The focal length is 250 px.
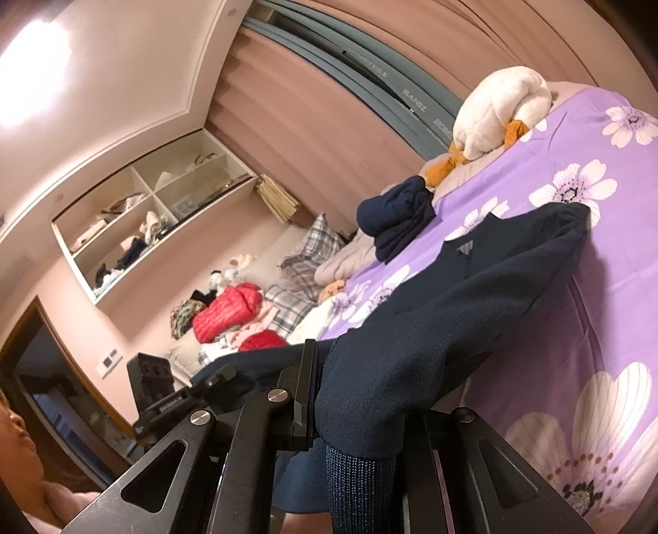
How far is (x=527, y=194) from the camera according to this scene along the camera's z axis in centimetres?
43.8

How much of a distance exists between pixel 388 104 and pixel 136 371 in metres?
1.632

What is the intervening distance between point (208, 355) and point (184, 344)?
297 millimetres

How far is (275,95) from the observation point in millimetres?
1471

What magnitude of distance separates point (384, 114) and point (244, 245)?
1427 millimetres

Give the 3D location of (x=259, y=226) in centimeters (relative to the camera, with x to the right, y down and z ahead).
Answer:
(-58.8, -47.5, 208.9)

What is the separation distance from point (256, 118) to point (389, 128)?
42.85 inches

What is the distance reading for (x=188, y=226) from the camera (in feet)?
5.196

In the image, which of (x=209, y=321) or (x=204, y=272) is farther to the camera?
(x=204, y=272)

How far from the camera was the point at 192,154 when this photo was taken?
73.05 inches

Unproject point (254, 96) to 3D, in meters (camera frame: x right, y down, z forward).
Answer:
(-0.577, -1.453, 1.530)

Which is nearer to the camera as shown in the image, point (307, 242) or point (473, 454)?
point (473, 454)

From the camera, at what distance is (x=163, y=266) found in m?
1.593

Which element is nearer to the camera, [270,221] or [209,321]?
[209,321]

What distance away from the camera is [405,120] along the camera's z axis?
1.237 meters

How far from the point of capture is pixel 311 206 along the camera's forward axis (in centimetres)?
205.8

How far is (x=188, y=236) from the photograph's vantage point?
1695mm

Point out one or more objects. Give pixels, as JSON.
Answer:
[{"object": "navy sleeve", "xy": [452, 312]}]
